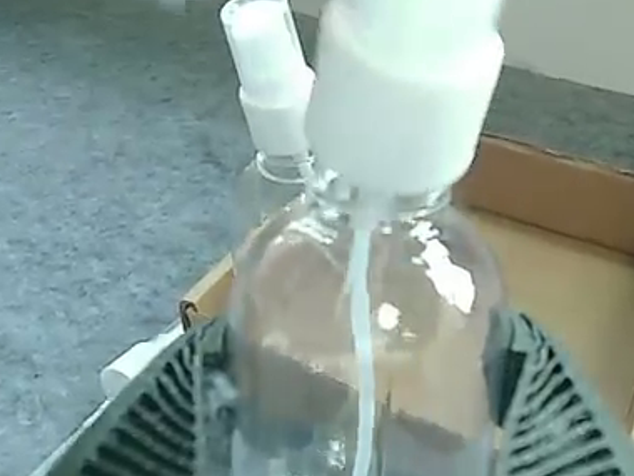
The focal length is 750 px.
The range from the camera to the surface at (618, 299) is 12.2 in.
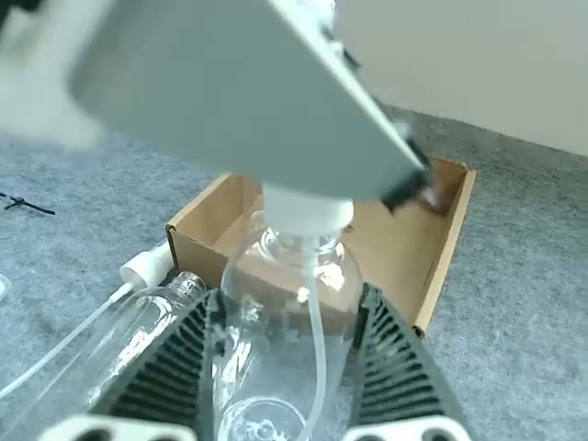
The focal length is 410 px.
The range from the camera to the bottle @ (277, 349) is 4.6 in.
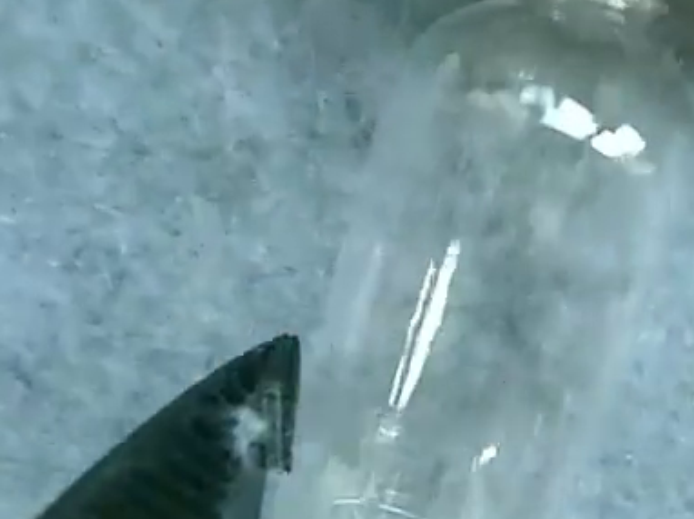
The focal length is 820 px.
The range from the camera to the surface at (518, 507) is 5.9 in.
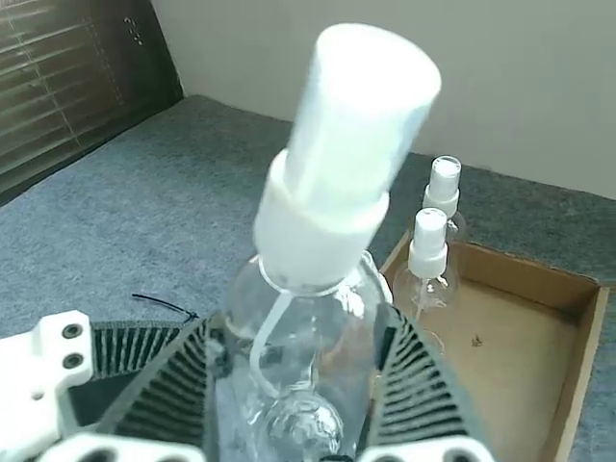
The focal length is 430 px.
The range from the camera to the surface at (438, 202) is 11.3 in.
